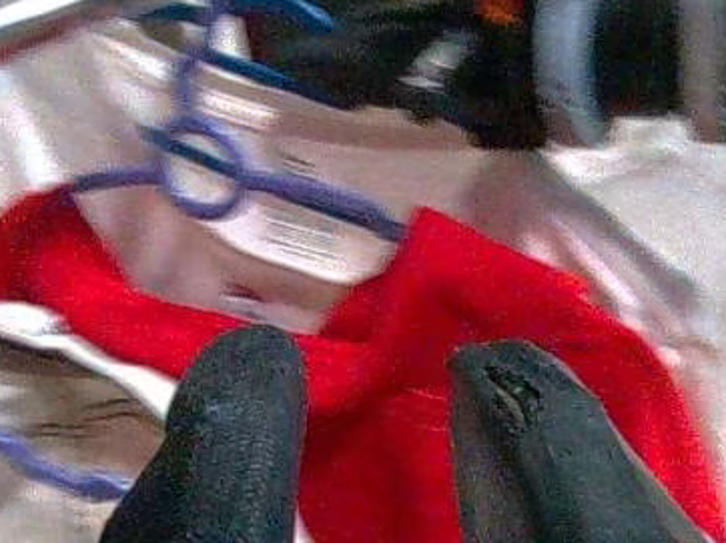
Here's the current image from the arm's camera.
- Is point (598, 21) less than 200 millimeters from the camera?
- no
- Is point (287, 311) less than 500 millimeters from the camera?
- yes
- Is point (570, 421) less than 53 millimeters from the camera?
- no
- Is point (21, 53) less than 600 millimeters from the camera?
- yes
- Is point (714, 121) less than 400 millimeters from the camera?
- yes
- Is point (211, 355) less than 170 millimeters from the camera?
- yes
